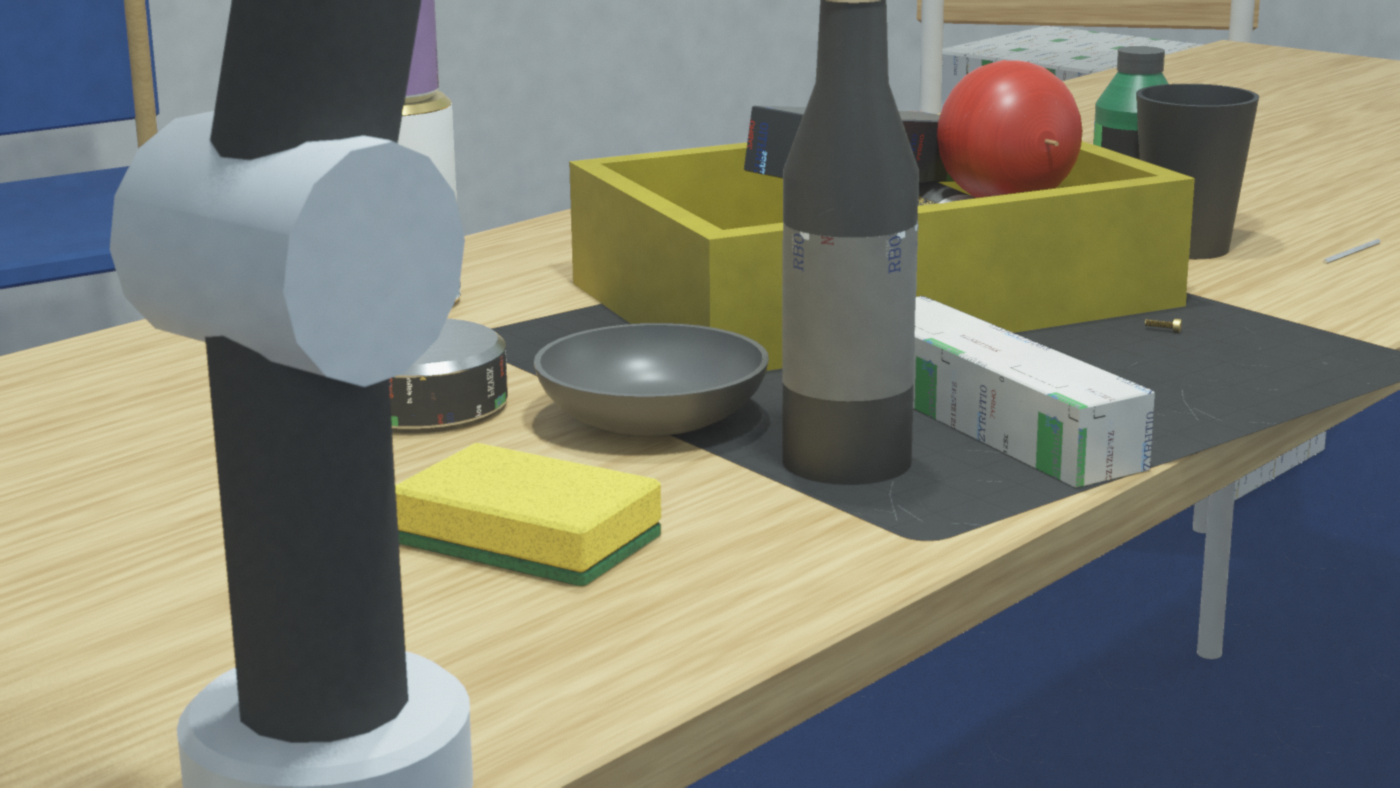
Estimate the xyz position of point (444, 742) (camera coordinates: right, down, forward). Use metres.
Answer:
(-0.080, 0.109, 0.652)

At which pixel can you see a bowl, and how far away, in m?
[651,371], 1.061 m

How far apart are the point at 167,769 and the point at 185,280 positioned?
7.54 inches

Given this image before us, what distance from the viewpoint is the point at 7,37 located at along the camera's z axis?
2.695 meters

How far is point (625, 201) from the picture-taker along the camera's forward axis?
115.5cm

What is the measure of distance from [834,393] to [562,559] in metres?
0.160

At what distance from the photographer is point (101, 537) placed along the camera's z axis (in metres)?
0.891

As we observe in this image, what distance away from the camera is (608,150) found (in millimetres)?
4099

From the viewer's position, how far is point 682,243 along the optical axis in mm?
1089

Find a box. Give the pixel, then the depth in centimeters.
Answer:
(1029, 399), 94.9 centimeters

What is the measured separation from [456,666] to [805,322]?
243mm

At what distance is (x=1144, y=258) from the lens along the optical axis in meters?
1.174

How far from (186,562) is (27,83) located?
203.3cm

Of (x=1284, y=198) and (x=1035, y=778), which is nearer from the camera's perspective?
(x=1284, y=198)

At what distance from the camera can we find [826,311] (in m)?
0.914

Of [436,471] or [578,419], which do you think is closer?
[436,471]

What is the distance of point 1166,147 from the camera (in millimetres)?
1268

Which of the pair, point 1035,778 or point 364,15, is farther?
point 1035,778

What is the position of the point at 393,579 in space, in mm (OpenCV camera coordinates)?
(-96, 58, 649)
